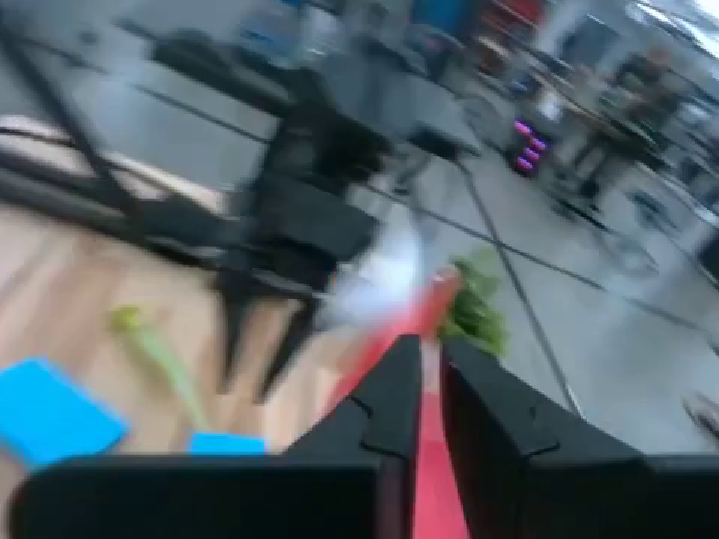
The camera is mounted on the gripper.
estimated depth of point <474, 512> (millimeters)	80
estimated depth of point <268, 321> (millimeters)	627
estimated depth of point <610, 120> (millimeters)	4740
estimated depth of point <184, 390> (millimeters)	492
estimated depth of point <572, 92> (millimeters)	4841
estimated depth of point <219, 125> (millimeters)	3118
